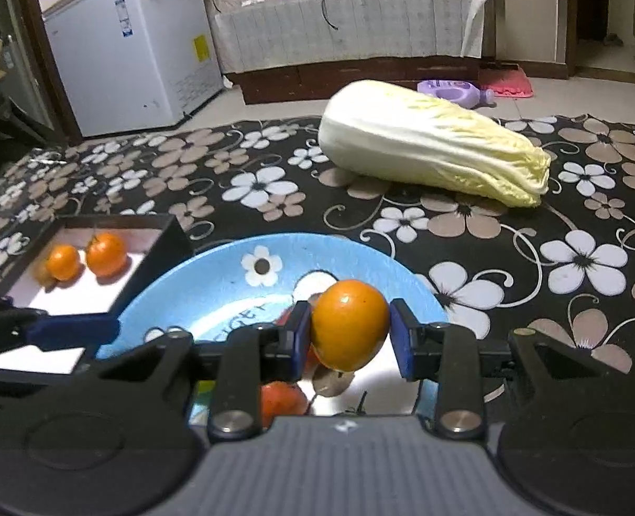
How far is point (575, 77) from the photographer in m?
1.605

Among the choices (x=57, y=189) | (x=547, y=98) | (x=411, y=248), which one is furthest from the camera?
(x=547, y=98)

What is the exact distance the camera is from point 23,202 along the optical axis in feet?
1.623

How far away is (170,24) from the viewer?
160.2 cm

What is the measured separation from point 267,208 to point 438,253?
16.0 centimetres

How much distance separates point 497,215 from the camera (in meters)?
0.288

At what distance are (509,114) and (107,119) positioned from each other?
207.7 centimetres

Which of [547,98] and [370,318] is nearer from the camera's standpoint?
[370,318]

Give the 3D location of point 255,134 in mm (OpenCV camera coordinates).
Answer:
(-81, -157, 480)

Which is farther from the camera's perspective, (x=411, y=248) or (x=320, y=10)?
(x=320, y=10)

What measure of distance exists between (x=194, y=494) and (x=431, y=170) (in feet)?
0.970

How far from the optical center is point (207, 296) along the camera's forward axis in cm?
25.6

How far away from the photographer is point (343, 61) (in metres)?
1.566

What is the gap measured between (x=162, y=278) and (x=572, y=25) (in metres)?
2.160

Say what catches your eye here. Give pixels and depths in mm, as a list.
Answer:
- tray [167, 231]: 278 mm
- plate [217, 273]: 260 mm
- cabbage [431, 143]: 287 mm

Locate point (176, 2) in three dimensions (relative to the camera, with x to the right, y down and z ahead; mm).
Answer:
(-759, -1277, 1594)

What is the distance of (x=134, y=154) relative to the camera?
519 millimetres

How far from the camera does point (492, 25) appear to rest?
4.967 ft
